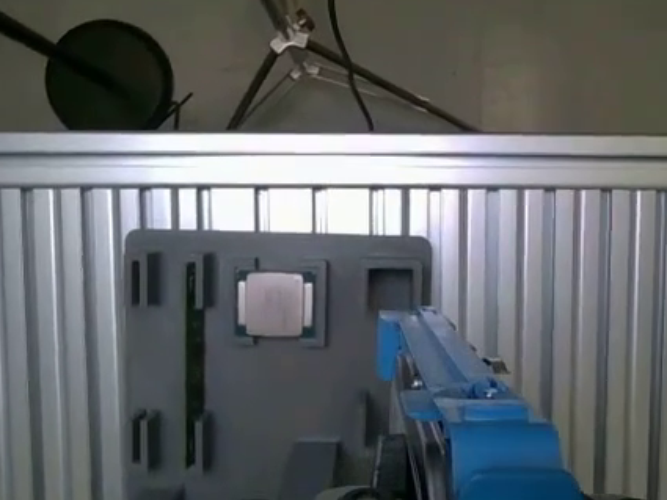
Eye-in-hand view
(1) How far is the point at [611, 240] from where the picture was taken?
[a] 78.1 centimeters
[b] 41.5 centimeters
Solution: b
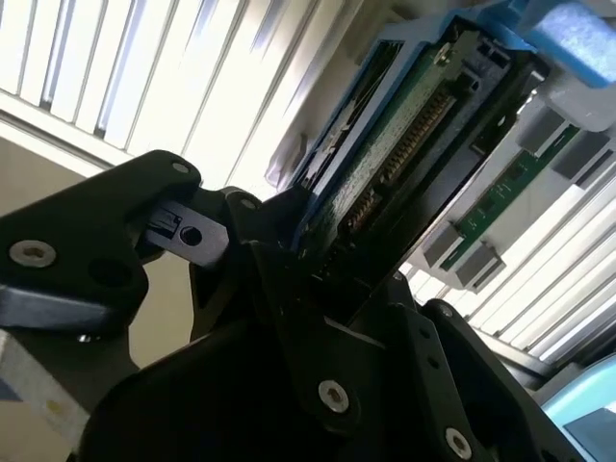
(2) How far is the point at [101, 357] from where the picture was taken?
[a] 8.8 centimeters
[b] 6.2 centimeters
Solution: b
